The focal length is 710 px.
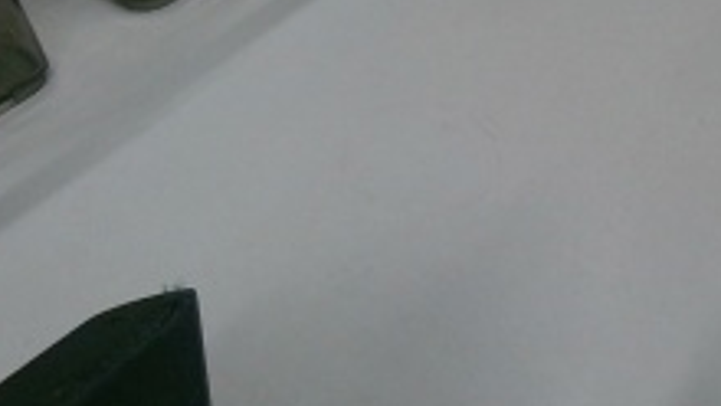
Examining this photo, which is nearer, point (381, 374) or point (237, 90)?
point (381, 374)

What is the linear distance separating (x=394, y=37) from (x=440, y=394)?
114 mm

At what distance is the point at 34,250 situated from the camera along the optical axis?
167 mm

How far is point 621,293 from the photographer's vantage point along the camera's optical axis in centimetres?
15.0

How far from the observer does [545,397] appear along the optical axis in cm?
13.5

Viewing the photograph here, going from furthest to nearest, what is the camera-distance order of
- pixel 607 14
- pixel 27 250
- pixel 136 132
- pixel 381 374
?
pixel 607 14 > pixel 136 132 > pixel 27 250 > pixel 381 374

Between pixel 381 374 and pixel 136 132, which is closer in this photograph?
pixel 381 374

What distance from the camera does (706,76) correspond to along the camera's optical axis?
0.647 feet

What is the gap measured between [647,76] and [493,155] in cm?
5.7

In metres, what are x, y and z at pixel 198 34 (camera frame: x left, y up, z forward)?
(0.043, 0.047, 0.216)

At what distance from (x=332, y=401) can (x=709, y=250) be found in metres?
0.093

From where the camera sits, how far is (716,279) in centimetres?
15.1

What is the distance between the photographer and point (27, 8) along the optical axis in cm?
22.5

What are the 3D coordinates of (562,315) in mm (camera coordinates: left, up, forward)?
(-43, -24, 147)

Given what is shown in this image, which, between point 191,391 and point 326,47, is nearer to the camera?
point 191,391

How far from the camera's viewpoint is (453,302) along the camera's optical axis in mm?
151

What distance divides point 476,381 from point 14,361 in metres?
0.089

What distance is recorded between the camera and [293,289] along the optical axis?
0.156 m

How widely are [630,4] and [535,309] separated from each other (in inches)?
4.81

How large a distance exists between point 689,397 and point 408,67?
11.7 centimetres

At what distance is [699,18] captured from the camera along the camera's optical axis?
216 millimetres

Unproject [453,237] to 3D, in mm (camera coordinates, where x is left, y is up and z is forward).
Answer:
(-22, -8, 163)

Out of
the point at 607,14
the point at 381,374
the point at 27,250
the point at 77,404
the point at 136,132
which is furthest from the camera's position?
the point at 607,14
